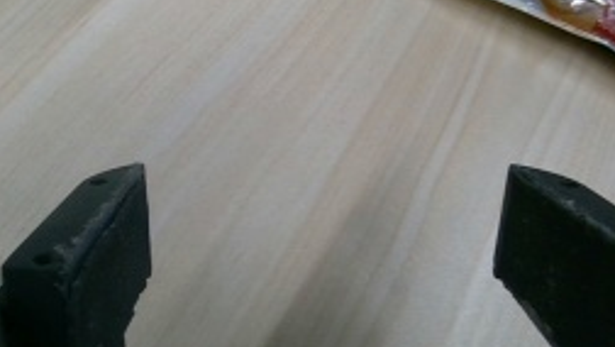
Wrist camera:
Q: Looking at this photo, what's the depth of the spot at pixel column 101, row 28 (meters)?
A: 0.151 m.
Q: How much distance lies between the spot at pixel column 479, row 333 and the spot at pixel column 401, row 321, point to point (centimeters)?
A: 2.1 cm.
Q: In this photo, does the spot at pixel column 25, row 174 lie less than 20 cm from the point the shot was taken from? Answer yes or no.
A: Yes.
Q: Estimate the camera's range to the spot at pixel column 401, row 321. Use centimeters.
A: 13.5 cm.
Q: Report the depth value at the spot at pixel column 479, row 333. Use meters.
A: 0.138 m.
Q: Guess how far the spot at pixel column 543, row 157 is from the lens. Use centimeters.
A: 16.2 cm.
